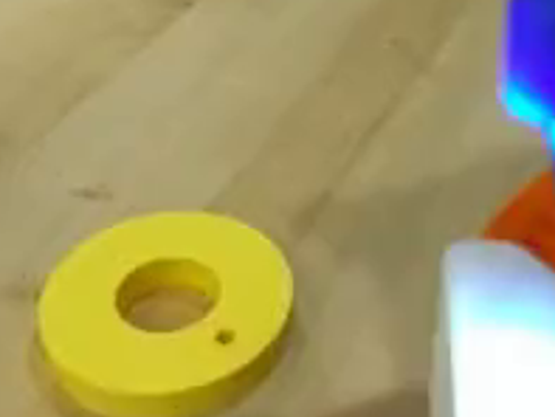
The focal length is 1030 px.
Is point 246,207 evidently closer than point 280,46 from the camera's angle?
Yes

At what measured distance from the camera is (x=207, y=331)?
365mm

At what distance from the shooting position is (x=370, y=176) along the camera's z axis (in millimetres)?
449

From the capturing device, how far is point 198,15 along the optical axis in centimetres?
55.8

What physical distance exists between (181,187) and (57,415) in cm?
12.1

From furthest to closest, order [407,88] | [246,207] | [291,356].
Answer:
1. [407,88]
2. [246,207]
3. [291,356]

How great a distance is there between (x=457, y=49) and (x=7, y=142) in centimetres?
22.5

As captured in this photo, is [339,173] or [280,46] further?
[280,46]

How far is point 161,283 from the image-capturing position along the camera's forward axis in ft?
1.299

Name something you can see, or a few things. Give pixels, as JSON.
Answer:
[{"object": "yellow ring disc", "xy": [167, 311]}]

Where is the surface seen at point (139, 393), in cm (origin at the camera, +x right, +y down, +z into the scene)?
(-4.4, 5.9, 34.7)

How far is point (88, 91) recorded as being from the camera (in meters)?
0.508

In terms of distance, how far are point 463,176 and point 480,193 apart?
14 millimetres

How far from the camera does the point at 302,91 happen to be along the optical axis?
50.0cm

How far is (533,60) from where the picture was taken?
123mm

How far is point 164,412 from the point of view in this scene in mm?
352

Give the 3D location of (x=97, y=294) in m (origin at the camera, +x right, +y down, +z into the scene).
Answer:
(-0.063, 0.030, 0.380)

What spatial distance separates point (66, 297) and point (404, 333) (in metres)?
0.122
